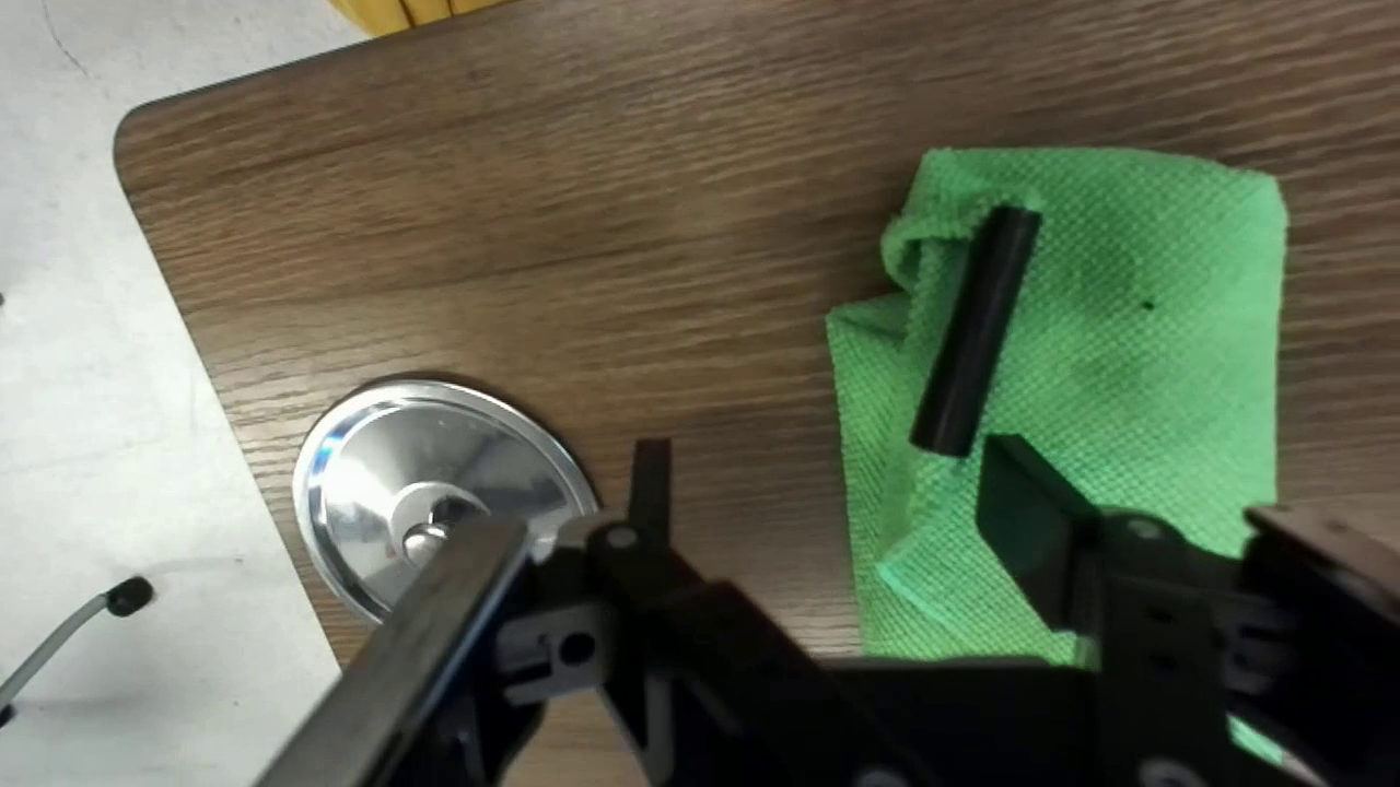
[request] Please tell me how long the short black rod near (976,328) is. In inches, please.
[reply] ~2.1 in
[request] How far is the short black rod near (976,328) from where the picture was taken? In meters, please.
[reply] ~0.170 m
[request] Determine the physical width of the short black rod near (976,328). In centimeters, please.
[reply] ~1.2 cm
